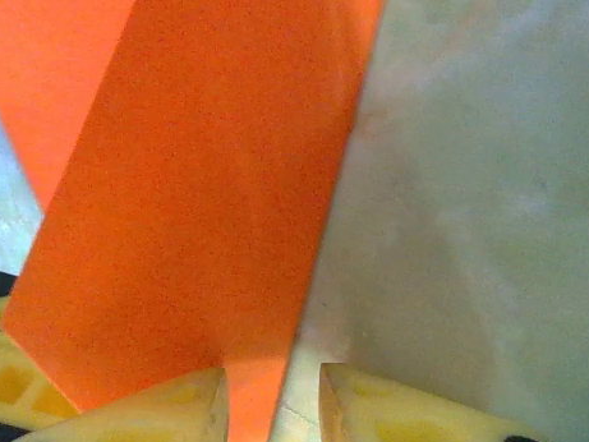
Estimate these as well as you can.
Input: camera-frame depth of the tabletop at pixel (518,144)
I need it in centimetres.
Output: 6.0
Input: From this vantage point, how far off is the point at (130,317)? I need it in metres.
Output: 0.092
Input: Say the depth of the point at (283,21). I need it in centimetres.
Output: 7.0
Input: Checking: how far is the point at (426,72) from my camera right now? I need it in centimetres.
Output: 6.5
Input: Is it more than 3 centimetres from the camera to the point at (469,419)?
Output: Yes.
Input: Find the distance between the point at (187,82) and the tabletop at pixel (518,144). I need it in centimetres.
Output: 4.8
